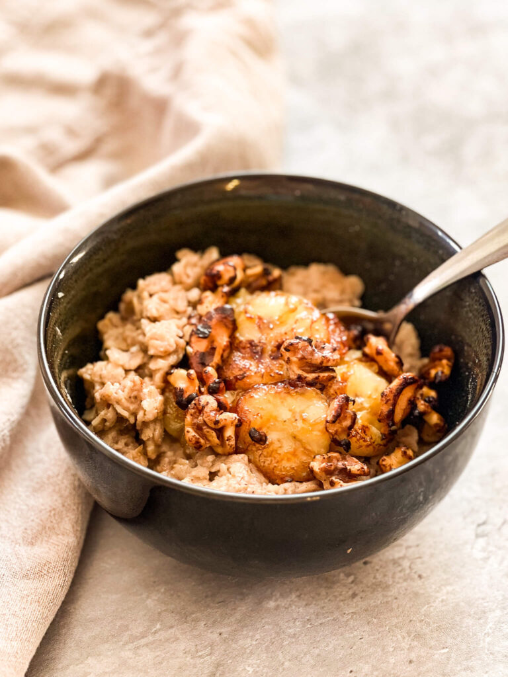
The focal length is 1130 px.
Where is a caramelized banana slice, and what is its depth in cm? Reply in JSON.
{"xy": [272, 334], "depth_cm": 35.0}
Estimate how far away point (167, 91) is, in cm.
44.6
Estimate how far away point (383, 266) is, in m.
0.384
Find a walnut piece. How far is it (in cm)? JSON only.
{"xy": [241, 276], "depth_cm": 36.8}
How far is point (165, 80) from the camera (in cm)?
45.1
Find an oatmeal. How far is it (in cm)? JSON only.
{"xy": [257, 379], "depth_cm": 34.1}
